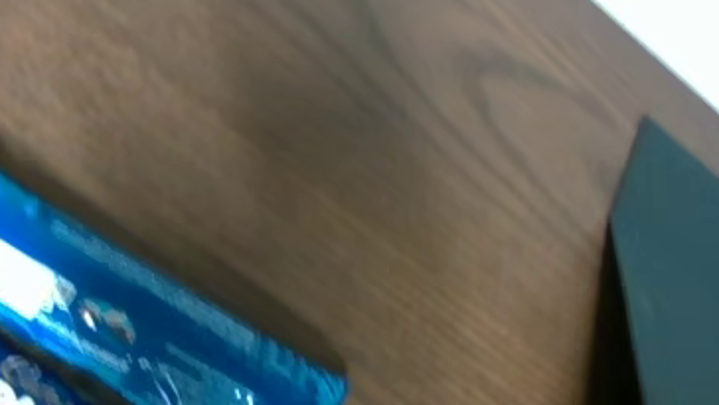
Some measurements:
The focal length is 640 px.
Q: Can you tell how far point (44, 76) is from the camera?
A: 249 mm
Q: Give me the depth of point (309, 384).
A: 245 mm
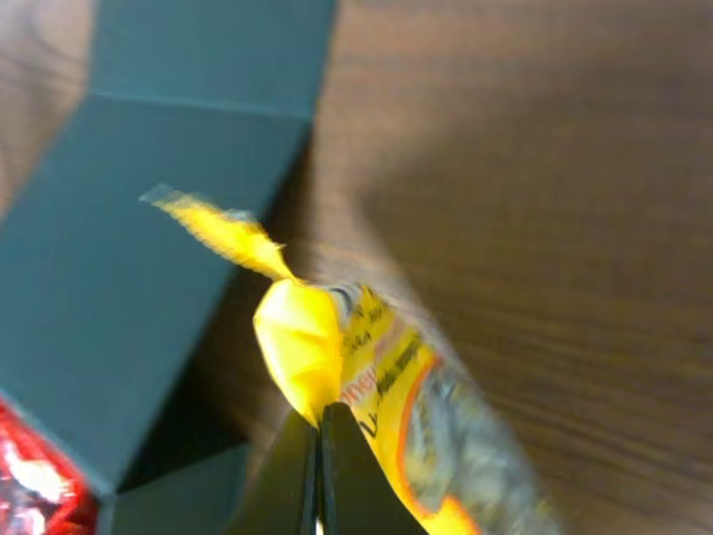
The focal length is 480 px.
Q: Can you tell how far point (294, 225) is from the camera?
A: 229 mm
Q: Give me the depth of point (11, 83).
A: 370 mm
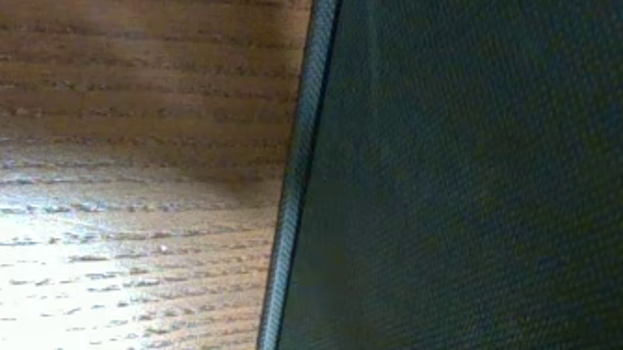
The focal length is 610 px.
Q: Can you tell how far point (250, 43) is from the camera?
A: 105 mm
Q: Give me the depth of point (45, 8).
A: 89 mm
